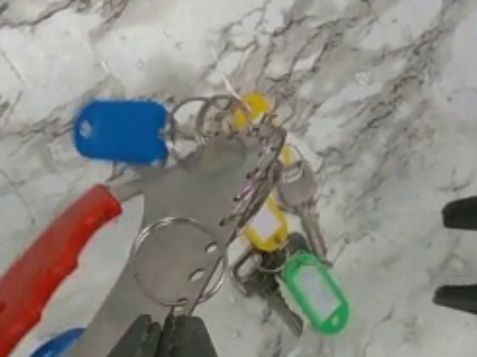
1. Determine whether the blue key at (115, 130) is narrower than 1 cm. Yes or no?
No.
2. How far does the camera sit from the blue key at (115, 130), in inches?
It's roughly 13.3 in from the lens.
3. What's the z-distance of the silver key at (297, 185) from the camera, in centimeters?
The camera is 38.6 cm from the silver key at (297, 185).
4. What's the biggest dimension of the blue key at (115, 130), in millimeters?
Looks like 40 mm.
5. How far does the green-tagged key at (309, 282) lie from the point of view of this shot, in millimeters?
About 386 mm.
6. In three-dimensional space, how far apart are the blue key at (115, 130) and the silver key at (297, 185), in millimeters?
Around 101 mm.
